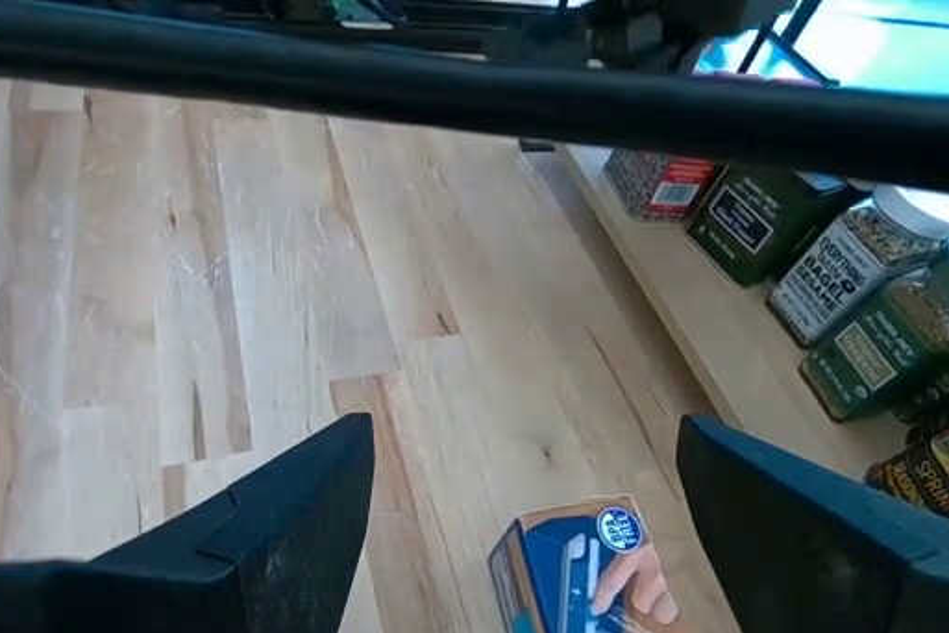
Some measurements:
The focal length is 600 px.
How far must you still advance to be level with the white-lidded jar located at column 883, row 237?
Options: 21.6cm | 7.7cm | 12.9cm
21.6cm
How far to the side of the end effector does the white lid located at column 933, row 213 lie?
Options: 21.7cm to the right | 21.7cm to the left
21.7cm to the right
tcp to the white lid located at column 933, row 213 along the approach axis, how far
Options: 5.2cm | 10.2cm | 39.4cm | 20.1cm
20.1cm
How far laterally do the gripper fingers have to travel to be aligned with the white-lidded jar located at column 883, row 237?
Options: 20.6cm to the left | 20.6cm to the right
20.6cm to the right
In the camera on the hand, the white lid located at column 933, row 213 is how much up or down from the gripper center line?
1.0cm up.
